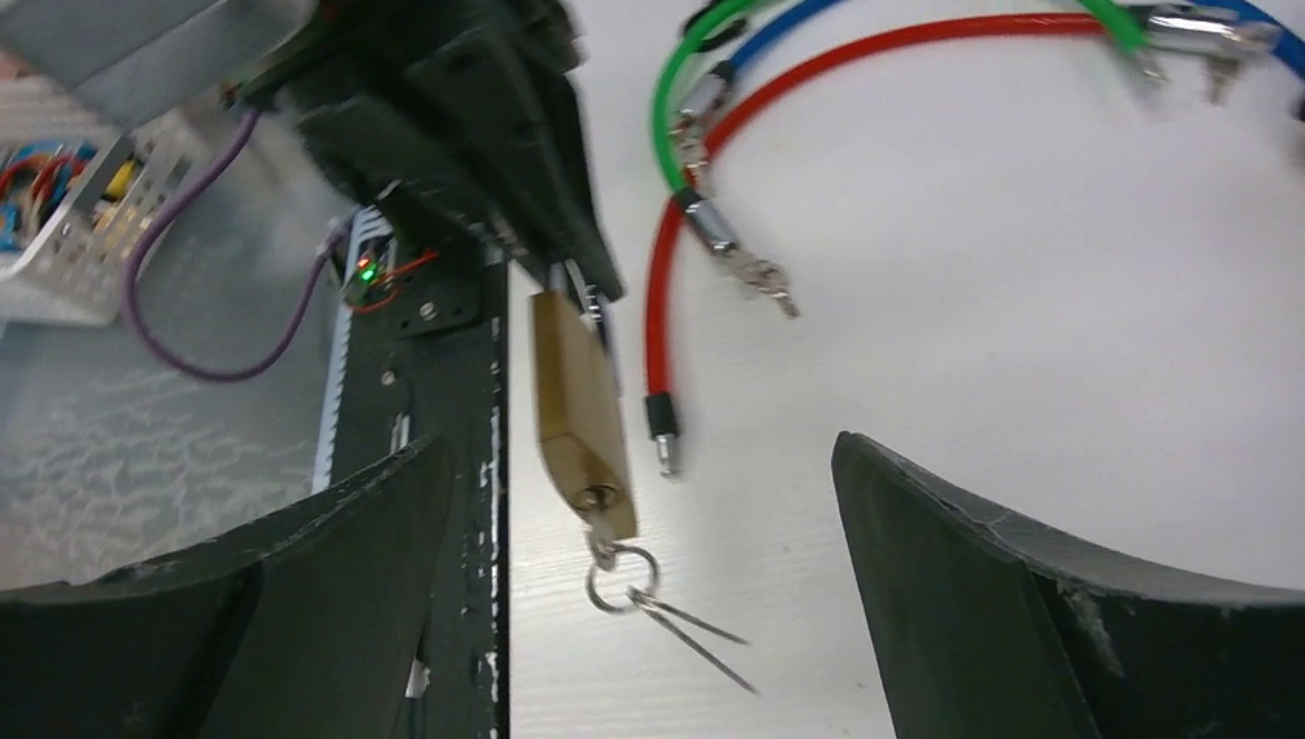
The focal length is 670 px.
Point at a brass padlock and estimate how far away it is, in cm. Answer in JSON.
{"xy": [577, 401], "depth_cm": 17.6}
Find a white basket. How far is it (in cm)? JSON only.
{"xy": [60, 277], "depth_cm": 49.8}
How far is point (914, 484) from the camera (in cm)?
10.9
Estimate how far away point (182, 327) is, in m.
0.526
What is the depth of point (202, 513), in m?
0.432
